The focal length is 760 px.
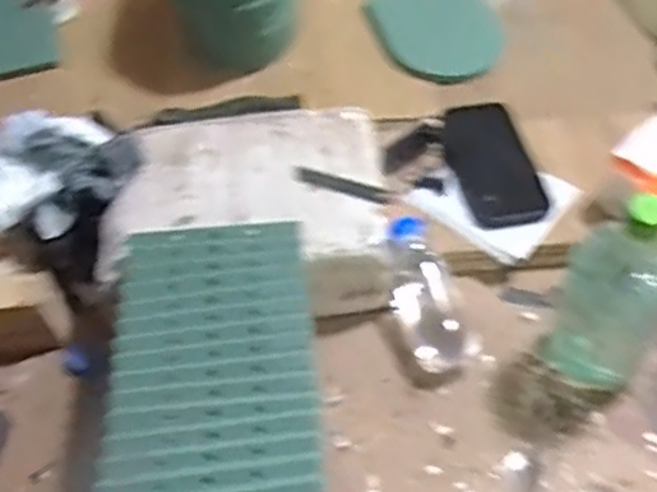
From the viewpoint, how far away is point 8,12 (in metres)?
1.02

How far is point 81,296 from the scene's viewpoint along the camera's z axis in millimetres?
728

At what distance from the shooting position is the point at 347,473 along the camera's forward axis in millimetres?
631

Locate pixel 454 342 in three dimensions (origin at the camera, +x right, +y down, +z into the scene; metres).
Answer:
(0.113, 0.086, 0.681)

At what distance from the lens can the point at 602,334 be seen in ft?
1.99

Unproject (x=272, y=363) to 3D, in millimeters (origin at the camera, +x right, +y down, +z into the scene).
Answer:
(-42, 87, 566)

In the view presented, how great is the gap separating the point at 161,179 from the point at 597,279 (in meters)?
0.40

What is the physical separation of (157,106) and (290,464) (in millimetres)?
543

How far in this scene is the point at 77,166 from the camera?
0.72 metres

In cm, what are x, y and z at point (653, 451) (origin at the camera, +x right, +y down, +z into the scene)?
(27.0, 17.1, 62.7)

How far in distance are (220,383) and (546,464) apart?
281 mm

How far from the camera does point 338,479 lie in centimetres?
62.7

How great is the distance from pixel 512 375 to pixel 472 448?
0.259 feet

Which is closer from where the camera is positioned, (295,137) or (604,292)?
(604,292)

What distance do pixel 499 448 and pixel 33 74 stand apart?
28.95 inches

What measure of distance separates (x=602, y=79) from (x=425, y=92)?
0.23 meters

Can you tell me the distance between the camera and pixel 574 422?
64.9cm

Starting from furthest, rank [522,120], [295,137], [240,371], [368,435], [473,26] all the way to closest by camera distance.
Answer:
[473,26]
[522,120]
[295,137]
[368,435]
[240,371]

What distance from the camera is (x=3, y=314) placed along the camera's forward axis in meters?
0.71

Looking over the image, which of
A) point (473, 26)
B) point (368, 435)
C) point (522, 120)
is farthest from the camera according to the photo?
point (473, 26)

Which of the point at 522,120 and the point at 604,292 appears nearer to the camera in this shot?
the point at 604,292

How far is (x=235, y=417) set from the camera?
1.765ft

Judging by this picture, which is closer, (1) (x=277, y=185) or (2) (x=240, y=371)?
(2) (x=240, y=371)
